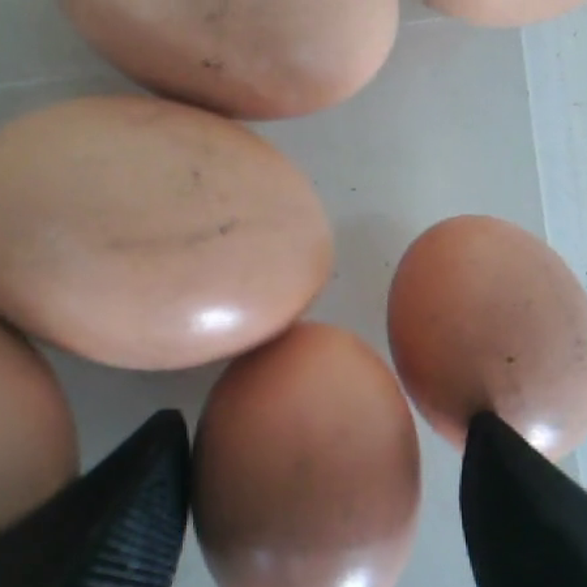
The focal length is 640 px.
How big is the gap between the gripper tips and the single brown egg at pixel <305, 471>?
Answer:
My estimate: 1.6 centimeters.
